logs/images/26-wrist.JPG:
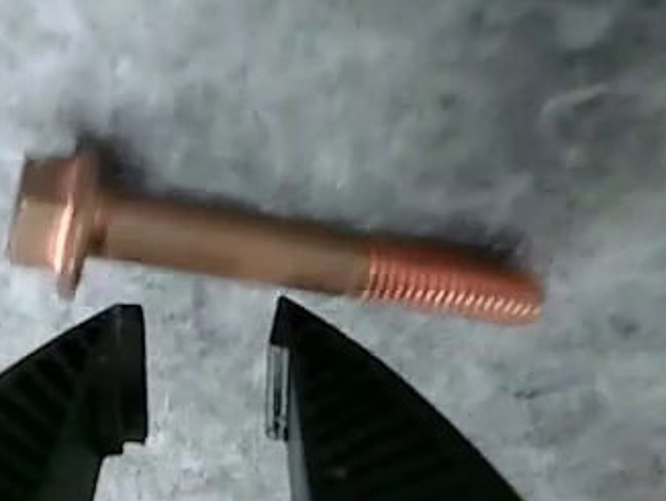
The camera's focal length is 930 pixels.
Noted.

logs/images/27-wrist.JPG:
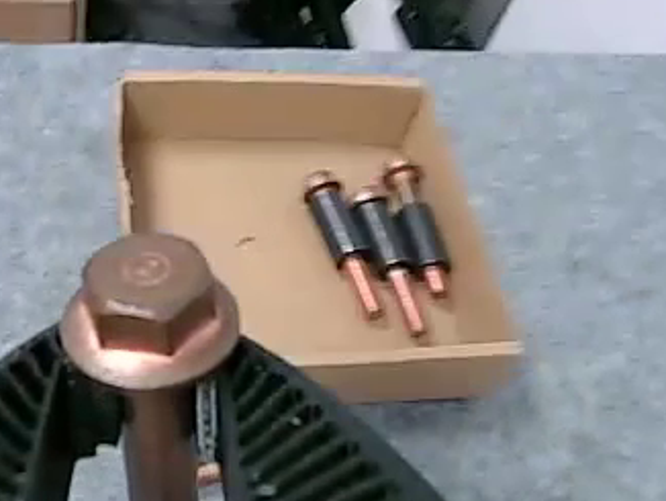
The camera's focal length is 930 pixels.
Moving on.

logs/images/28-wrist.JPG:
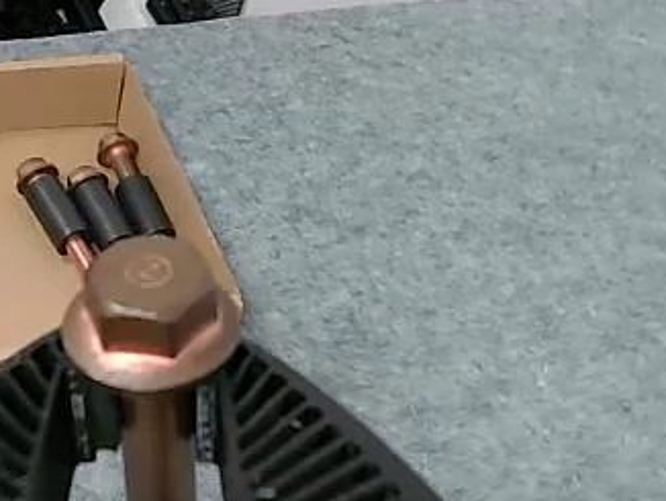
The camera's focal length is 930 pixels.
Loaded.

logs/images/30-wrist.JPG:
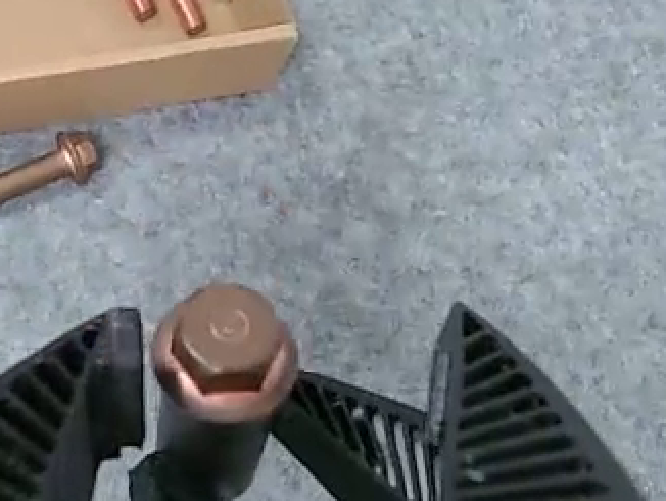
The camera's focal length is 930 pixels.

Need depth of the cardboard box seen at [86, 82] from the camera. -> The depth is 32.6 centimetres.
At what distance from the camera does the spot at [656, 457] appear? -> About 35.8 centimetres from the camera.
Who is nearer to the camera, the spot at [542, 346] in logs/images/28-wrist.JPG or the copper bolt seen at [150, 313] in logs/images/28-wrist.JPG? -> Should be the copper bolt seen at [150, 313] in logs/images/28-wrist.JPG.
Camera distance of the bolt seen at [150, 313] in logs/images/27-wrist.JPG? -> Around 11.3 centimetres.
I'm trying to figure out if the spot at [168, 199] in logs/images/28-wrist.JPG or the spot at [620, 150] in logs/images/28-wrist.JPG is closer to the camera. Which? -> Should be the spot at [168, 199] in logs/images/28-wrist.JPG.
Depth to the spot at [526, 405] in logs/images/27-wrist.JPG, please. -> About 42.4 centimetres from the camera.
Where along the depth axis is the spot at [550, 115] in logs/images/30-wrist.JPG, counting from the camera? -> Maybe 41.4 centimetres.
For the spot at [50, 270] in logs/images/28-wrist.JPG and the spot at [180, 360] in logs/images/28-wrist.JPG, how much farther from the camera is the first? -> Approximately 31.8 centimetres.
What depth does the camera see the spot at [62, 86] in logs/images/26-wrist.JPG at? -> I'd estimate 11.4 centimetres.
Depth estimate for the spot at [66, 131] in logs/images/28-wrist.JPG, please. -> The spot at [66, 131] in logs/images/28-wrist.JPG sits about 49.0 centimetres away.
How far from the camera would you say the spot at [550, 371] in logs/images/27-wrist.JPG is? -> Approximately 43.7 centimetres.
